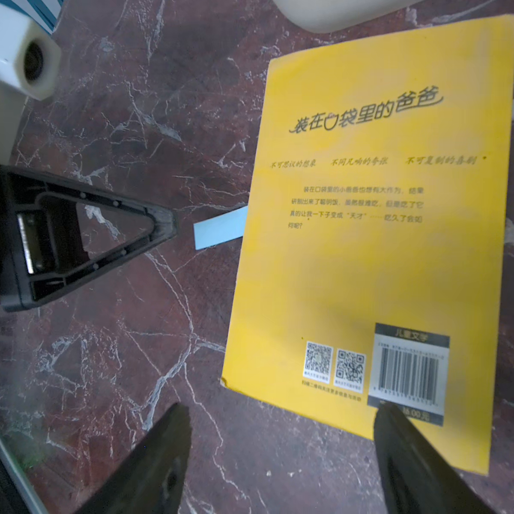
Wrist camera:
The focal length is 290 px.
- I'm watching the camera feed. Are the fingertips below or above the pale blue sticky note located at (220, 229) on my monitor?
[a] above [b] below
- b
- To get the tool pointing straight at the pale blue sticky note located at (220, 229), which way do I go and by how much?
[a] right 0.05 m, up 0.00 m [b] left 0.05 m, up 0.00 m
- b
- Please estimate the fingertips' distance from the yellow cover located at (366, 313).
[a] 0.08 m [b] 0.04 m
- a
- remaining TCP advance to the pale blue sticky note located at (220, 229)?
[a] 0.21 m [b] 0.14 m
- b
